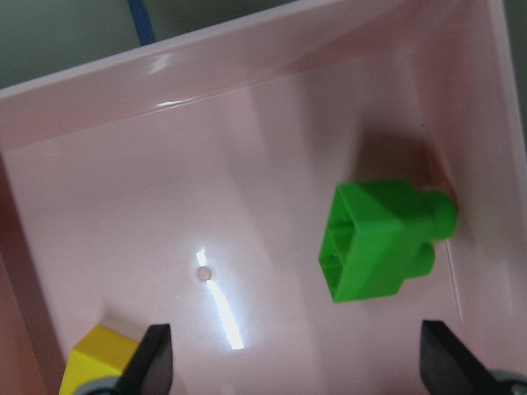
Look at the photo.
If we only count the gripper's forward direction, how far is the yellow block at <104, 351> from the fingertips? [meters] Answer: Roughly 0.104 m
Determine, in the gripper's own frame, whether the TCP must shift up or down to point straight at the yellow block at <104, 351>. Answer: Down
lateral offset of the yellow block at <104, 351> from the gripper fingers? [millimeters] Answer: 118 mm left
